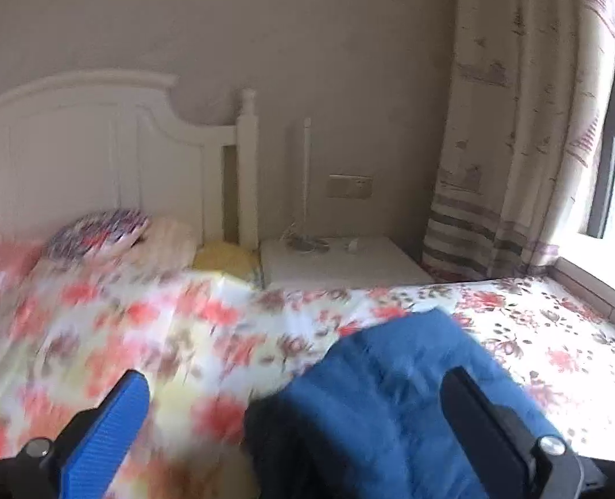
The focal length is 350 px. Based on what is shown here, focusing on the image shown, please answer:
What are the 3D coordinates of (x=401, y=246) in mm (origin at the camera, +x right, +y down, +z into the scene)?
(395, -16, 1459)

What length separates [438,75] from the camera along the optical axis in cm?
122.9

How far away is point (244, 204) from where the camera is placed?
125.9 centimetres

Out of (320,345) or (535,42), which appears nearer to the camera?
(320,345)

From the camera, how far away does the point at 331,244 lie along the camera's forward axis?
1305mm

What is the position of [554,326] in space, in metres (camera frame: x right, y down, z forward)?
(0.486, 0.140, 0.562)

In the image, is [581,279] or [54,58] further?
[54,58]

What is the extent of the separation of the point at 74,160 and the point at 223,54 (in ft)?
2.191

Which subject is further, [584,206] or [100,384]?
[584,206]

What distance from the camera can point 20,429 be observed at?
23.9cm

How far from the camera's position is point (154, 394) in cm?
34.6

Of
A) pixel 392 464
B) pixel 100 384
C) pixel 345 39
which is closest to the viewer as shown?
pixel 392 464

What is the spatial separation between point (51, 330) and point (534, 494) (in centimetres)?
52.7

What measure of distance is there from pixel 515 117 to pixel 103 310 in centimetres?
110.2

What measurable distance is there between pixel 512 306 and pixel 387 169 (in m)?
0.836

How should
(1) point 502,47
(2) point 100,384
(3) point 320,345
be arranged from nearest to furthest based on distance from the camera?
(2) point 100,384 → (3) point 320,345 → (1) point 502,47

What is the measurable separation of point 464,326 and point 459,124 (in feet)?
2.577

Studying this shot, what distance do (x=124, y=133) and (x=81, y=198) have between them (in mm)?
299

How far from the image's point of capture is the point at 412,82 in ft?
4.042

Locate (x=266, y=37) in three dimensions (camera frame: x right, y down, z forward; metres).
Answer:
(-0.136, -0.755, 1.095)

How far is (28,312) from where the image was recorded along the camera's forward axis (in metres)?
0.414

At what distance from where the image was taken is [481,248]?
3.501ft

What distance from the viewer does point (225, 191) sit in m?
1.247
